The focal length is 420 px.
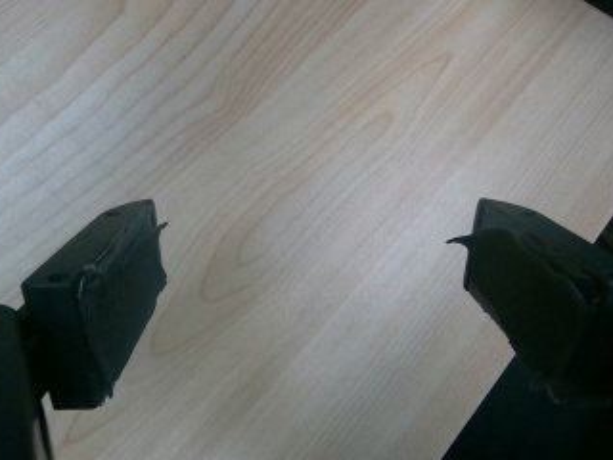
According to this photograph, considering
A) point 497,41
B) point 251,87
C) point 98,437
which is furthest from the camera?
point 497,41

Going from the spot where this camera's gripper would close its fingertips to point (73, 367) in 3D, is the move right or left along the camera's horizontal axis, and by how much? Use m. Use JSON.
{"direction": "left", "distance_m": 0.040}

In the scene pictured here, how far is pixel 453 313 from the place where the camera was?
8.10 inches

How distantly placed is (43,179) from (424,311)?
0.181 m

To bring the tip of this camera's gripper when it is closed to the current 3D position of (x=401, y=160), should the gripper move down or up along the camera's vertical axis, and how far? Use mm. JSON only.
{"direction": "up", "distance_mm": 30}

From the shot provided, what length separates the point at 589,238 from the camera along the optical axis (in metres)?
0.229

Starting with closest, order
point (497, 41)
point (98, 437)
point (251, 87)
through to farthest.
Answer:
point (98, 437) → point (251, 87) → point (497, 41)

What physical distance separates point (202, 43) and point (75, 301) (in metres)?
0.158

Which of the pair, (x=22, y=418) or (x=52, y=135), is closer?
(x=22, y=418)

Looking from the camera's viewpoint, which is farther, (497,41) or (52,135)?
(497,41)

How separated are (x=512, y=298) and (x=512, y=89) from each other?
180mm

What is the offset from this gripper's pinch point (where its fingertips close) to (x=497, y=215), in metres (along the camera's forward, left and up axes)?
(-0.013, -0.043, -0.001)

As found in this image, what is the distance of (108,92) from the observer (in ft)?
0.585

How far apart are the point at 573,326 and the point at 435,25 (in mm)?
195

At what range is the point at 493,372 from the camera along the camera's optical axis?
0.208 m

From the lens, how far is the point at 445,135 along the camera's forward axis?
0.215 meters

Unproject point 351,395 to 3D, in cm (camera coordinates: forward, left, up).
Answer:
(18.9, -2.0, -7.5)

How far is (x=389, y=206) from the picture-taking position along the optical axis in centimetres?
20.4

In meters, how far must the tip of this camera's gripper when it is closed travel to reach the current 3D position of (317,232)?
0.086

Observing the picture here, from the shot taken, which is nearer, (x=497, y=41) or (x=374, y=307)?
(x=374, y=307)

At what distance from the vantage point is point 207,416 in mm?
173

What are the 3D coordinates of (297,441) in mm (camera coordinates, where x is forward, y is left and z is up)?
(181, 4, -93)

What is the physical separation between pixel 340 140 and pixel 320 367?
106 millimetres

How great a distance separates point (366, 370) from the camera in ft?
0.631

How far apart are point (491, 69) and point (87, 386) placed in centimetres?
23.5

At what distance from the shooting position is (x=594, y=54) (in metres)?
0.243

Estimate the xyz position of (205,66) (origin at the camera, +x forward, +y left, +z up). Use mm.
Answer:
(190, 47, 76)
